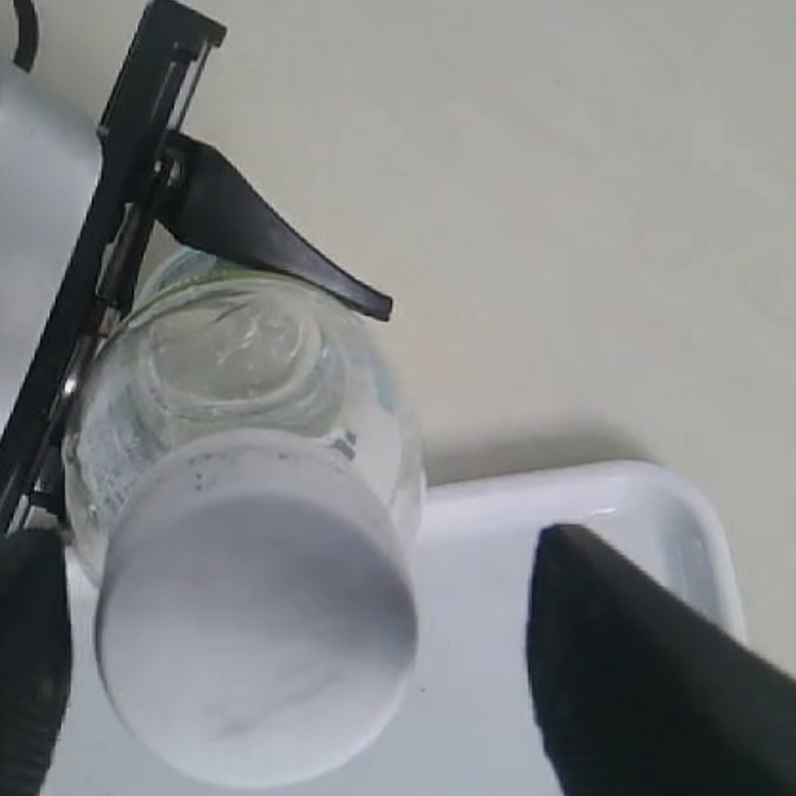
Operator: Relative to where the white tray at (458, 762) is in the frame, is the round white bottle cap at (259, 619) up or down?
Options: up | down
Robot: up
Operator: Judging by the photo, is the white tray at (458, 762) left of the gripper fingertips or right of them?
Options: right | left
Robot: right
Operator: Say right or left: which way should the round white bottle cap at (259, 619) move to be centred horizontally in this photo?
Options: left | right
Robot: right
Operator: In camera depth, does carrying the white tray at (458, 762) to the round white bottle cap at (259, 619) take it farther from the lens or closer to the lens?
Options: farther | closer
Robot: closer
